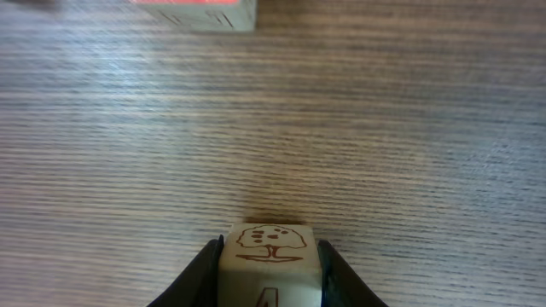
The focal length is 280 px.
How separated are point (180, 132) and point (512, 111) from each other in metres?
0.12

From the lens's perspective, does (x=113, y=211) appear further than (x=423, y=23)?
Yes

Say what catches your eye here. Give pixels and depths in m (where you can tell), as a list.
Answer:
- reddish cube (196, 10)
- pale cube (269, 241): 0.092 m

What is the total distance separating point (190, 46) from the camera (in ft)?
0.33

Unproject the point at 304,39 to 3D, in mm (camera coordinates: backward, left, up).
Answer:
(-97, -12, 40)

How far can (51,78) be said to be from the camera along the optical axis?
4.19 inches

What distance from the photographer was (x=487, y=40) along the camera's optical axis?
93 millimetres

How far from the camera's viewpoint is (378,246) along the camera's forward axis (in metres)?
0.11

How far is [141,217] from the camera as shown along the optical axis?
115 mm

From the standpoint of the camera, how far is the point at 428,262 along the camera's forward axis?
109 mm

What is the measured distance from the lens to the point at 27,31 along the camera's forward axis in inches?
4.09

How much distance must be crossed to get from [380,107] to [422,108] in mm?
15

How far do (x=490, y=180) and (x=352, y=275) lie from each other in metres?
0.07

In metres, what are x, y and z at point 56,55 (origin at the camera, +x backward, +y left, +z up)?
(-0.105, 0.082, 0.037)

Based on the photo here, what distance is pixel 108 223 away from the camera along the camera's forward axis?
11.6 centimetres

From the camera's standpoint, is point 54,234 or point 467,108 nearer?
point 467,108
